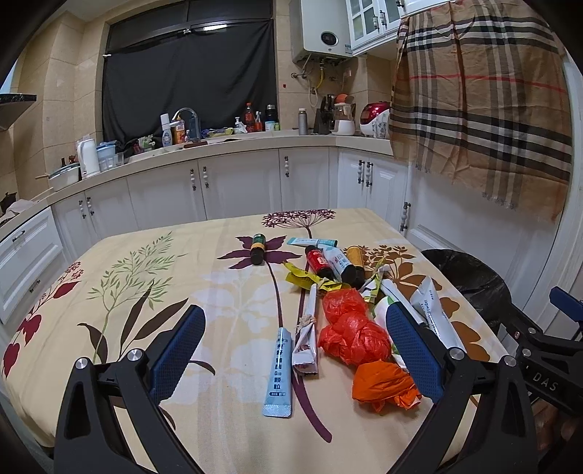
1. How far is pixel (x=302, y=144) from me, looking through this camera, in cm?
112.5
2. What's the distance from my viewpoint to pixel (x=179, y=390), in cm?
15.3
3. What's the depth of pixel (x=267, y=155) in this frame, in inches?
44.0
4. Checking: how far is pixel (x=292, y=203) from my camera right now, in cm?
128.8
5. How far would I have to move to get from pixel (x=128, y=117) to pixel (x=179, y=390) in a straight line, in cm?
195.5
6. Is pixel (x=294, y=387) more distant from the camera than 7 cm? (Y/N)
Y
